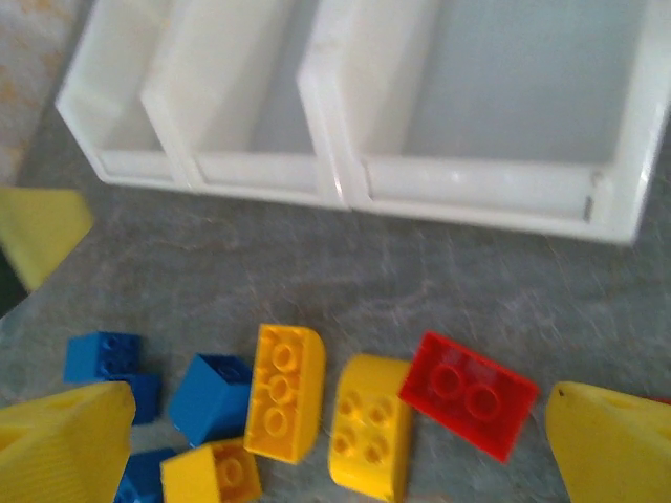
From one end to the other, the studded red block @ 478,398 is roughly 1.8 inches.
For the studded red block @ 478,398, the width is 1.3 inches.
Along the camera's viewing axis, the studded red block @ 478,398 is 6.4 inches out.
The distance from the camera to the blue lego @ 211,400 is 8.5 inches.
